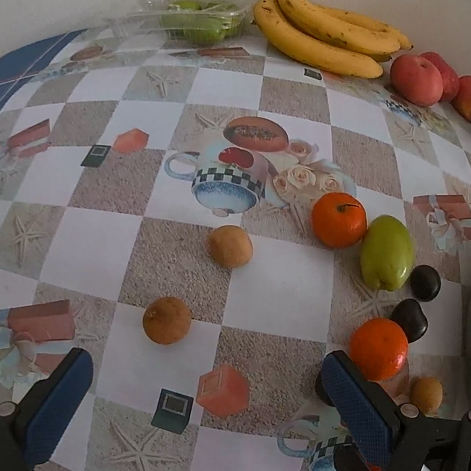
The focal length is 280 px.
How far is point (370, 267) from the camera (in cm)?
14.6
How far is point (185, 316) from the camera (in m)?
0.145
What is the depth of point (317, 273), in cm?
16.8
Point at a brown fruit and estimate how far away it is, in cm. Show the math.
Pixel: (166, 320)
Opposite edges: (146, 335), (187, 306)
Size in the image = √((187 − 146)² + (335 − 306)²) = 50 px
Physical size ≈ 2.7 cm
Depth = focal length × physical size / size in the image = 280 × 2.7 / 50 = 15.1 cm
